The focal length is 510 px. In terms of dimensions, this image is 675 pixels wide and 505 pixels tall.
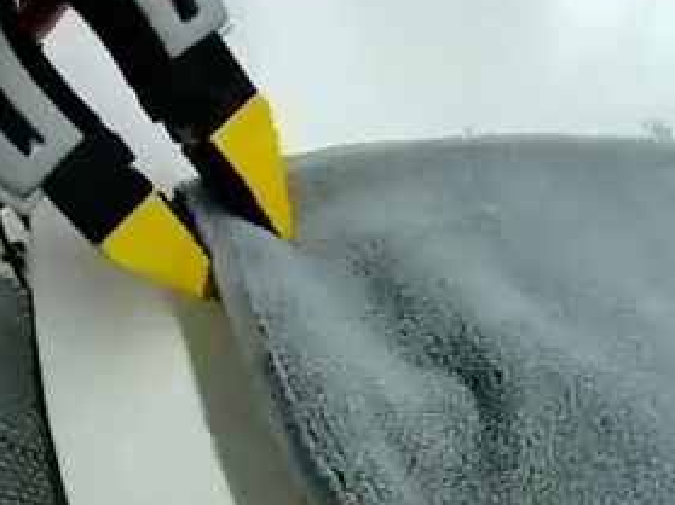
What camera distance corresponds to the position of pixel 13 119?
10.4cm

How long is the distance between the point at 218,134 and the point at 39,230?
0.287 ft

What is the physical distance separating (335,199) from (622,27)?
0.402 meters

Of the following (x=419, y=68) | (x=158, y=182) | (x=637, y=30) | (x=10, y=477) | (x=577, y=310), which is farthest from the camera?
(x=637, y=30)

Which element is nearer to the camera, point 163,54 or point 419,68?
point 163,54

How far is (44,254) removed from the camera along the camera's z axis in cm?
16.3

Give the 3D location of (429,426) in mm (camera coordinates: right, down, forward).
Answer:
(24, 45, 125)

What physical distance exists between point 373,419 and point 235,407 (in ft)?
0.134

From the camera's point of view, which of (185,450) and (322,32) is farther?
(322,32)

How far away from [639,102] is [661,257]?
0.572 ft

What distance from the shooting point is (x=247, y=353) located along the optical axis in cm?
13.1

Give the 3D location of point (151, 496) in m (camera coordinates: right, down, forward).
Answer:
(-0.051, 0.062, 0.118)

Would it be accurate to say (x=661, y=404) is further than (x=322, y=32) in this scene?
No

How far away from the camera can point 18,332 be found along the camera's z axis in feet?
0.472

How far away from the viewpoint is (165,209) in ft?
0.431

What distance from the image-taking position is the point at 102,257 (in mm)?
165

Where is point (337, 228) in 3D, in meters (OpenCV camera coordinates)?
(0.000, -0.008, 0.167)

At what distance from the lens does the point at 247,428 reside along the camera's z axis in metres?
0.133

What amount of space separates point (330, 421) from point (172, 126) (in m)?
0.094

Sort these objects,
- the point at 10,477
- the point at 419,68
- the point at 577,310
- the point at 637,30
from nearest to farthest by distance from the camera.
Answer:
the point at 10,477
the point at 577,310
the point at 419,68
the point at 637,30

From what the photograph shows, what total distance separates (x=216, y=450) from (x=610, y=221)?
0.170 metres

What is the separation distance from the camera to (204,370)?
14.3cm

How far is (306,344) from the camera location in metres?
0.132
